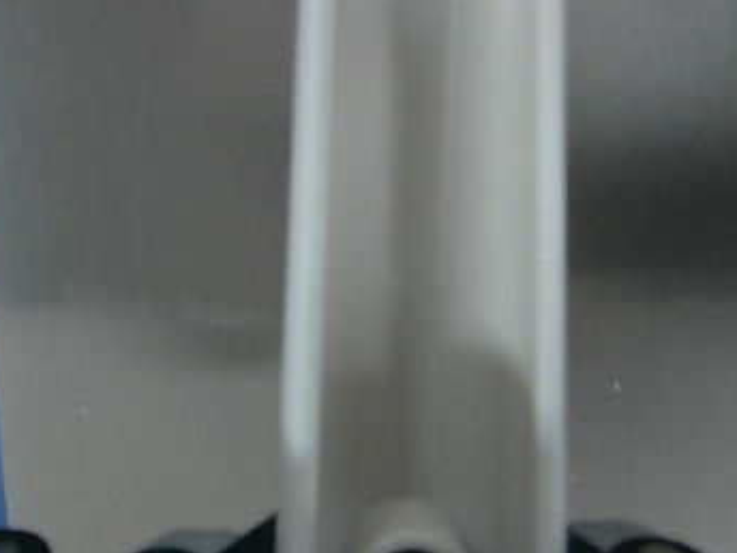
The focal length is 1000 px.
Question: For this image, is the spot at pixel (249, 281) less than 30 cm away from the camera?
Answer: yes

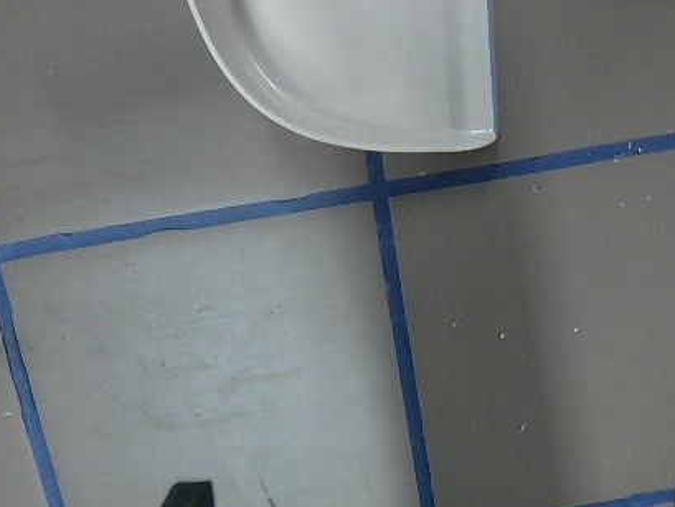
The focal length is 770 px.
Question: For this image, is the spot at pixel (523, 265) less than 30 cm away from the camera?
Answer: no

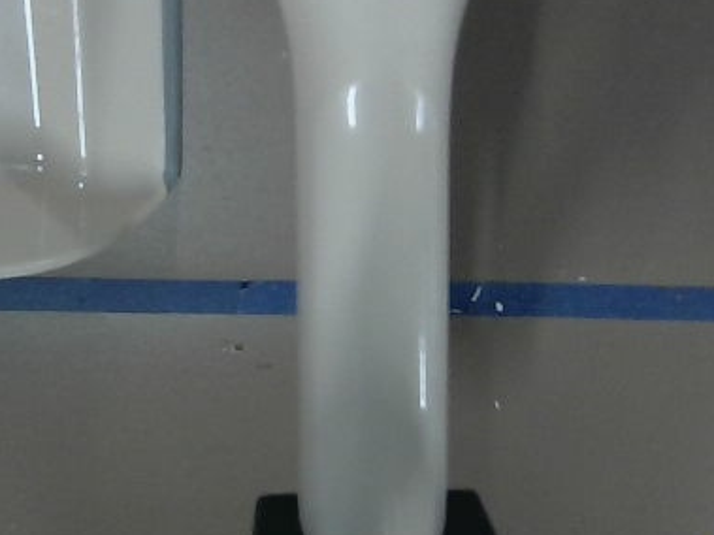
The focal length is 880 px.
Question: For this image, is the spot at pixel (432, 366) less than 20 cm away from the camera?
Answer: yes

